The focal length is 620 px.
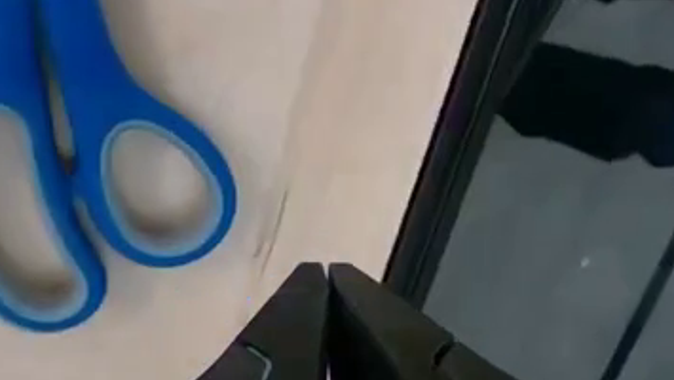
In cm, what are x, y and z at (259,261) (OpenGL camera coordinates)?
(-2.5, -2.3, -19.5)

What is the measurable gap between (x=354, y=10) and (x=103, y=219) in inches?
3.56

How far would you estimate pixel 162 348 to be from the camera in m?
0.193

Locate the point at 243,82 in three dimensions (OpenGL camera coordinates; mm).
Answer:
(-26, 30, -170)

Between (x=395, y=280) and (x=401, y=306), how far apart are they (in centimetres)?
13.5

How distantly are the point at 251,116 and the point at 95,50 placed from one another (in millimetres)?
48

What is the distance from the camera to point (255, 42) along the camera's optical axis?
16.7 centimetres

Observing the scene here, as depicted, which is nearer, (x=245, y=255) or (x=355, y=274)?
(x=355, y=274)

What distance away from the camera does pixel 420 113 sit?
0.199m

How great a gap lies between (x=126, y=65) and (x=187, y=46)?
0.054 feet

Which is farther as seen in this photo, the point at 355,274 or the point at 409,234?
the point at 409,234

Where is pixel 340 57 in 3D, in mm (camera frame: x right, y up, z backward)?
(1, 38, -179)

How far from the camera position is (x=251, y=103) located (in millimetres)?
173

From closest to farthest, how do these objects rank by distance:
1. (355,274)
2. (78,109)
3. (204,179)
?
(355,274), (78,109), (204,179)

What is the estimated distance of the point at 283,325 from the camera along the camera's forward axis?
0.255 feet

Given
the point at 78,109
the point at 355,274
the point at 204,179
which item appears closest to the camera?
the point at 355,274

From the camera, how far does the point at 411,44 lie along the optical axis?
0.187m

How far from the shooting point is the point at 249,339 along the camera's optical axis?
2.91 inches

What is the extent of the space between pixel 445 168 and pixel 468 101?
0.076 feet

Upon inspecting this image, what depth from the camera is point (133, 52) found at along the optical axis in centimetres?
15.4

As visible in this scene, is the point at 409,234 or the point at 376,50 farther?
the point at 409,234

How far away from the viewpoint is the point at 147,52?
15.5cm

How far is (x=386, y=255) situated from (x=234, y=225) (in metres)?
0.058
